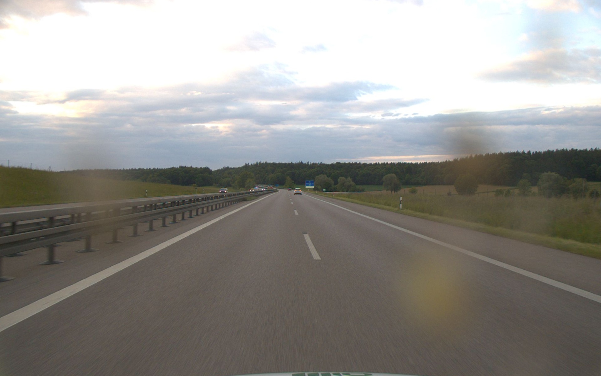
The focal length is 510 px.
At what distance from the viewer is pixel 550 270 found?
9.77 metres

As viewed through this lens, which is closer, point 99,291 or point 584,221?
point 99,291

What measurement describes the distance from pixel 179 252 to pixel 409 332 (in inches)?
291

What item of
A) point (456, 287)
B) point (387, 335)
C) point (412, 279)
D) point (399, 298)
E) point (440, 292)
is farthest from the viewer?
point (412, 279)

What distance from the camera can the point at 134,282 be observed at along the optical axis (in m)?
7.99

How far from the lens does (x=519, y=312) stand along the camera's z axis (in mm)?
6296

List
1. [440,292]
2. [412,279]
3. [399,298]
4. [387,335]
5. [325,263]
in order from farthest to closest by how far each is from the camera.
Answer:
[325,263] → [412,279] → [440,292] → [399,298] → [387,335]

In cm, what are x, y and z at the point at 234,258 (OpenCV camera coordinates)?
(-149, 148, 1066)

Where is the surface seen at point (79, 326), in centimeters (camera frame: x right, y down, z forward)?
(-243, 145, 545)

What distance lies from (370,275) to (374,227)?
11.1m

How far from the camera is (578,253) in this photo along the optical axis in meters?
12.7

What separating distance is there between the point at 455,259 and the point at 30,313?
8340mm

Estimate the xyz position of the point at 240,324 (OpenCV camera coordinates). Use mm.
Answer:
(-732, 1489, 5663)

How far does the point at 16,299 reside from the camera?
22.4 feet

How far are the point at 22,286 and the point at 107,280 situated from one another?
1244 millimetres

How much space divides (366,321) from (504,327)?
1.52 meters

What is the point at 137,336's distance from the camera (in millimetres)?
5114

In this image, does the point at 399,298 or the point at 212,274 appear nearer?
the point at 399,298

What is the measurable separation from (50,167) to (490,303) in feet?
252

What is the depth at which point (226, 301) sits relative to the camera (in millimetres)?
6759

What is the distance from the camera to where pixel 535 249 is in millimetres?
13227

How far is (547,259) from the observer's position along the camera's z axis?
1150 cm

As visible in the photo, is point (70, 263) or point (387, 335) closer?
point (387, 335)
